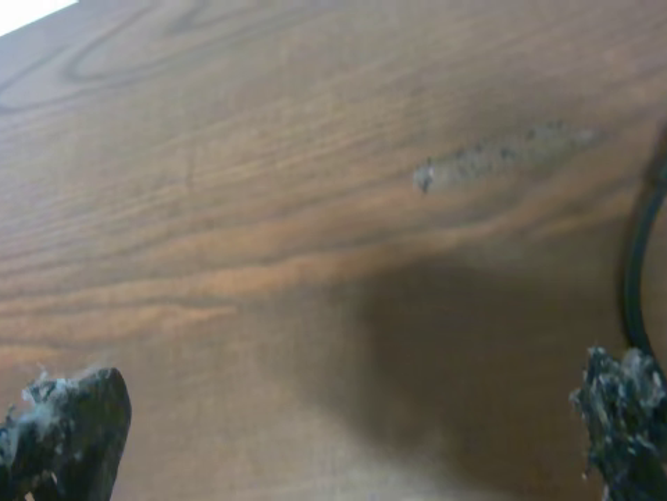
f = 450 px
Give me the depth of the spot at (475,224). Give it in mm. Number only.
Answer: 202
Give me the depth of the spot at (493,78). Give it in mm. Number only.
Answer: 234
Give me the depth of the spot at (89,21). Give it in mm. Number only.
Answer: 402
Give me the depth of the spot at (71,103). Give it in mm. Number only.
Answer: 354
